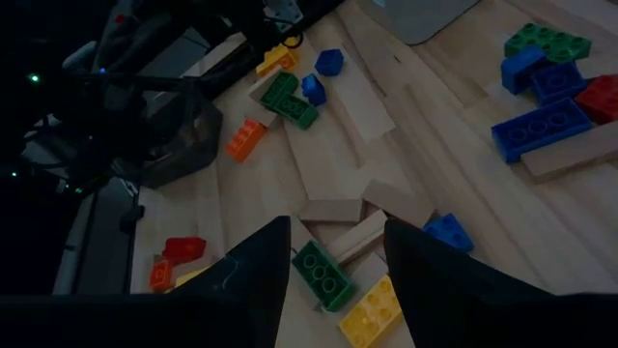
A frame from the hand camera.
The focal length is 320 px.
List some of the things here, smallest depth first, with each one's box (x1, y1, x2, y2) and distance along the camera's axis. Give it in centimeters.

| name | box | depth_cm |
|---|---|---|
| wooden block | [521, 122, 618, 182] | 24.8 |
| blue toy brick | [492, 98, 592, 162] | 26.4 |
| yellow toy brick | [339, 276, 402, 348] | 26.9 |
| blue toy brick | [532, 62, 586, 105] | 28.0 |
| green toy brick | [292, 241, 356, 312] | 29.1 |
| blue toy brick | [500, 46, 550, 95] | 29.3 |
| green toy brick | [504, 23, 592, 63] | 29.5 |
| wooden block | [362, 180, 435, 228] | 30.0 |
| wooden block | [326, 211, 387, 264] | 31.4 |
| wooden block | [299, 199, 363, 222] | 34.3 |
| orange toy brick | [150, 259, 173, 293] | 43.5 |
| red toy brick | [162, 237, 207, 265] | 43.5 |
| blue toy brick | [301, 73, 326, 106] | 44.0 |
| green toy brick | [273, 95, 318, 130] | 44.8 |
| blue toy brick | [315, 49, 344, 76] | 46.1 |
| orange toy brick | [226, 119, 266, 162] | 48.3 |
| green toy brick | [260, 72, 299, 111] | 48.7 |
| wooden block | [247, 66, 283, 102] | 52.2 |

